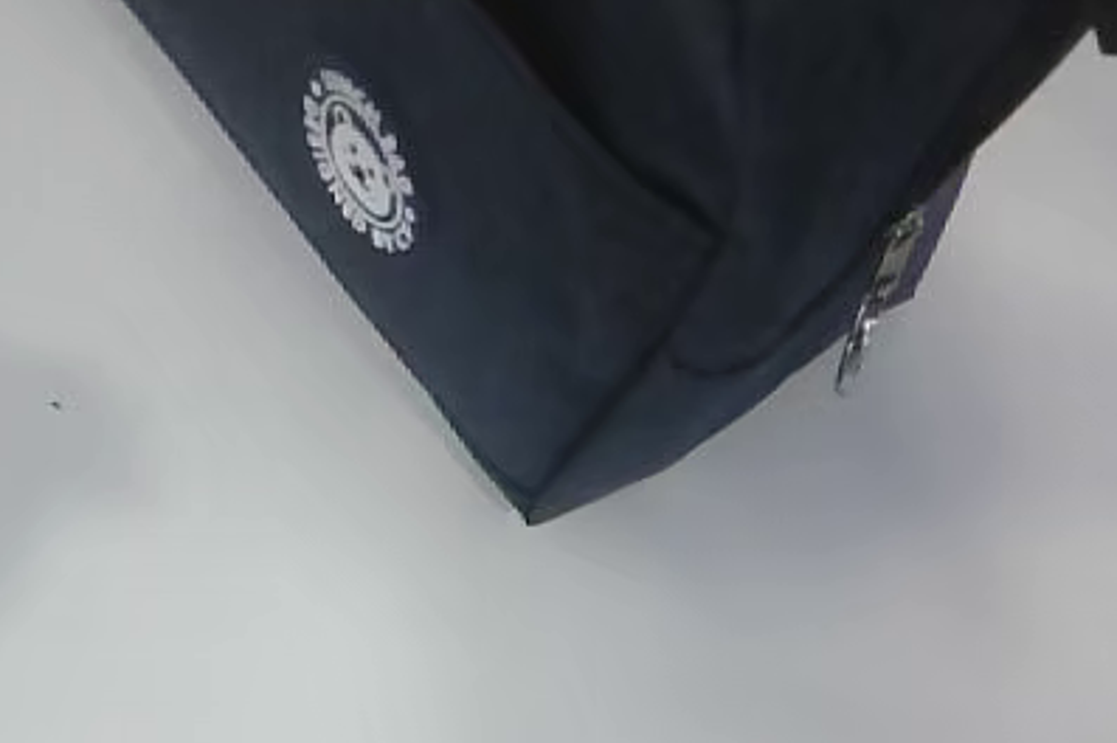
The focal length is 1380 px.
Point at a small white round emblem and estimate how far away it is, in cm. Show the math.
Position in the image: (355, 156)
Endpoints: (325, 70), (393, 252)
Apparent span = √((393 − 325)² + (252 − 70)²) = 194 px
Actual span ≈ 3.8 cm
Distance = focal length × actual span ÷ apparent span = 1380 × 3.8 ÷ 194 = 27.0 cm
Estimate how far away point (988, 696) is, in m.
0.34
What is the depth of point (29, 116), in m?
0.32
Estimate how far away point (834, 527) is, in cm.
33.9
